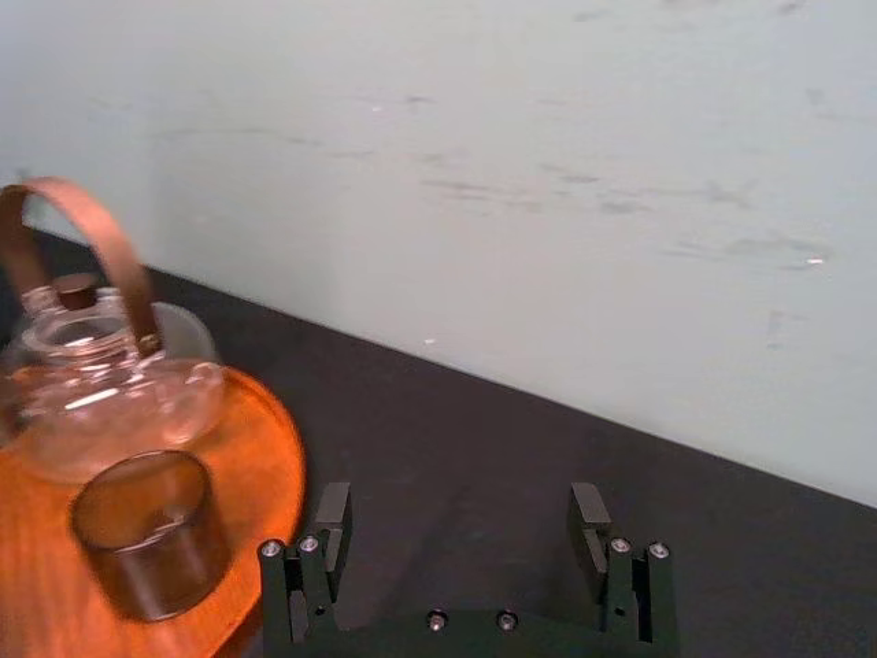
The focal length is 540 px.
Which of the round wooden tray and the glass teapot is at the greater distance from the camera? the glass teapot
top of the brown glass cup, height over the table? 63mm
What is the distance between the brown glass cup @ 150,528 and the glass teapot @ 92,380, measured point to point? 98mm
